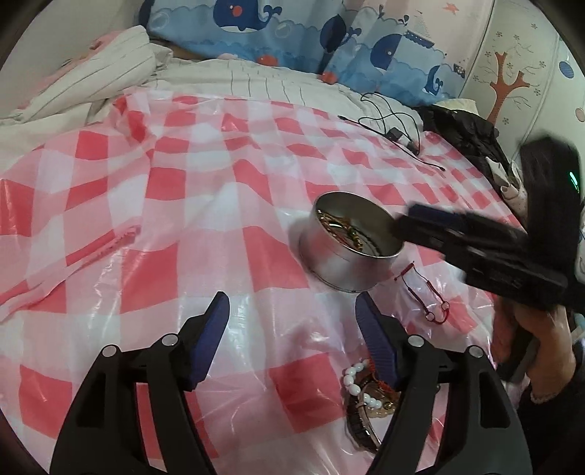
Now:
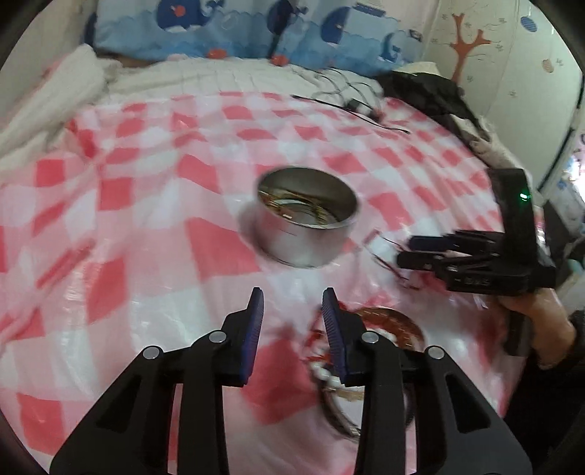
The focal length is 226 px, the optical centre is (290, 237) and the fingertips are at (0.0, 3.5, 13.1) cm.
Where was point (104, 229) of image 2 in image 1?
[151, 217]
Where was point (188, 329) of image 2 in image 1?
[236, 335]
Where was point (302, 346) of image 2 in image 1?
[338, 362]
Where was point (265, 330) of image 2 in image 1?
[308, 344]
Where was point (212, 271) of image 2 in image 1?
[266, 282]
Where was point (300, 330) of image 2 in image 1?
[339, 347]
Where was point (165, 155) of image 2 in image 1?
[218, 155]
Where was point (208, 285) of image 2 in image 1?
[261, 295]
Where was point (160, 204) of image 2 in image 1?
[213, 204]
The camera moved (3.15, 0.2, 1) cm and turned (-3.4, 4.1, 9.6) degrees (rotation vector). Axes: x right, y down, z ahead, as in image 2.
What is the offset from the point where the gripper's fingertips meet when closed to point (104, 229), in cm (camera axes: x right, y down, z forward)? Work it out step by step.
Same point in image 1: (151, 217)
Lens distortion: too large to triangulate
Depth by eye ~ 15.4 cm
Right of the camera ~ -17.1 cm
Down from the camera ~ -0.8 cm
From the fingertips = (right, down, depth) - fingertips = (-17.1, -0.8, 15.4) - (0.0, 3.5, 13.1) = (-17.1, -4.3, 2.3) cm
If I closed now, would that point be between the fingertips? no
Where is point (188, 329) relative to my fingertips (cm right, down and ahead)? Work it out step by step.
Same point in image 1: (236, 335)
Lens distortion: too large to triangulate
Depth by eye ~ 12.8 cm
Right of the camera ~ -6.7 cm
Down from the camera ~ 6.0 cm
From the fingertips = (right, down, depth) - fingertips = (-6.7, 6.0, 12.8) - (0.0, 3.5, 13.1) = (-6.7, 2.5, -0.3) cm
If I closed now, would that point be between the fingertips? no
